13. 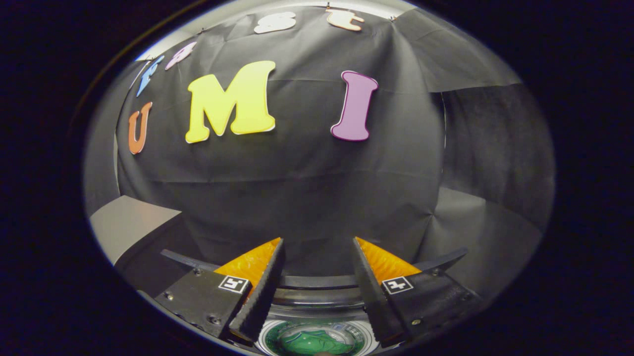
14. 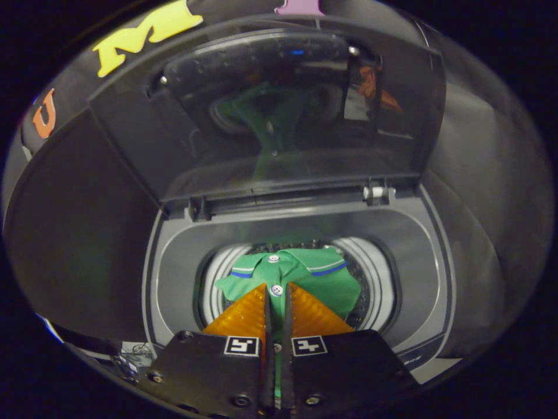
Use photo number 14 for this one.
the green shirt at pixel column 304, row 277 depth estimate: 14.2 cm
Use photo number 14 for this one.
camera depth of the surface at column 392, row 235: 19.0 cm
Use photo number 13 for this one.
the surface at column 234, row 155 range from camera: 47.0 cm
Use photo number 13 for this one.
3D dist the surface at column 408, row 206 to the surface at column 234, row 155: 64.4 cm
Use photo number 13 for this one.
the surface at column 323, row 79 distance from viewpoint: 42.5 cm
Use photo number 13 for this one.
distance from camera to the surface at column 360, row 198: 55.4 cm
